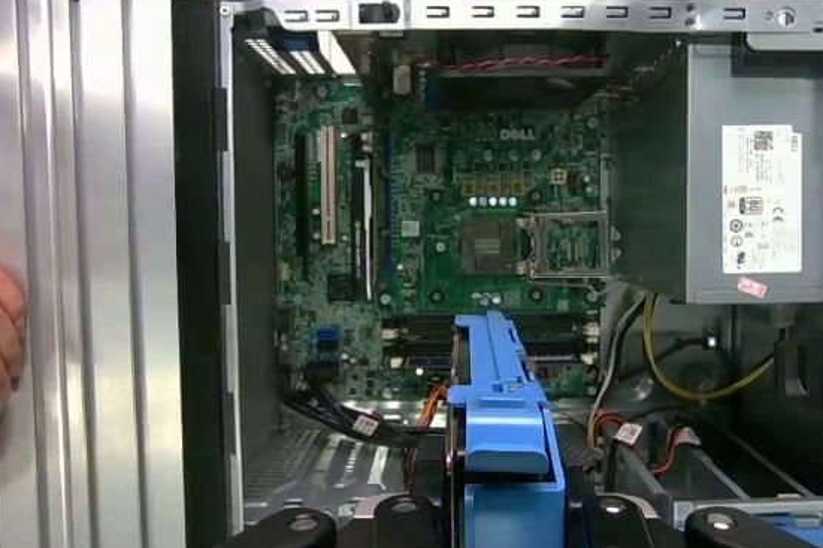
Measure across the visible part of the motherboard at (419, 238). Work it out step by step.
Actual span ≈ 24.6 cm
Edge pixels: (277, 238), (610, 238)
Apparent span = 610 - 277 = 333 px
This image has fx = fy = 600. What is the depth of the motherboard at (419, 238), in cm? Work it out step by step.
Depth = focal length × actual span / apparent span = 600 × 24.6 / 333 = 44.3 cm
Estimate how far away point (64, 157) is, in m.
0.457
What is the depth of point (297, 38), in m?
0.299
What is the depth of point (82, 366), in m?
0.462
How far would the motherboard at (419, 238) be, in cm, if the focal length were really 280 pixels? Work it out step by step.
Depth = focal length × actual span / apparent span = 280 × 24.6 / 333 = 20.7 cm
